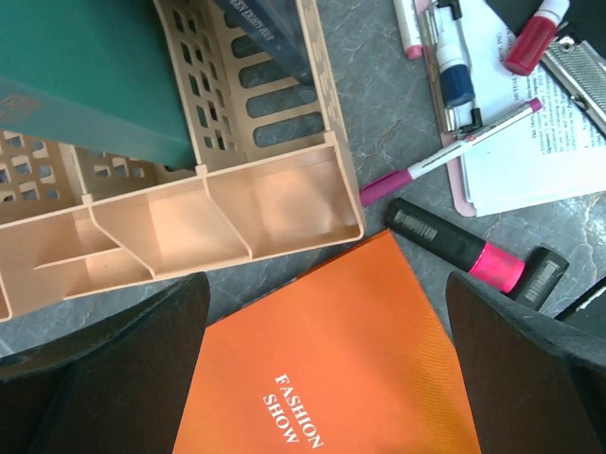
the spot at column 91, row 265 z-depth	362 millimeters
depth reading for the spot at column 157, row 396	108 millimeters
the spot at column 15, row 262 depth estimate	301 millimeters
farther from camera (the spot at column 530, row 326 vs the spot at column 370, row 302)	the spot at column 370, row 302
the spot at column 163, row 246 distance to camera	330 millimeters
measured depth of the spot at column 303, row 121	321 millimeters
